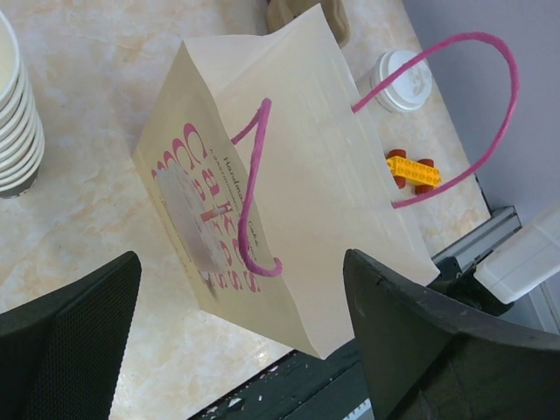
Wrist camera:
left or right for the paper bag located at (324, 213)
right
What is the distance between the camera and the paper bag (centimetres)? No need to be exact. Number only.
27
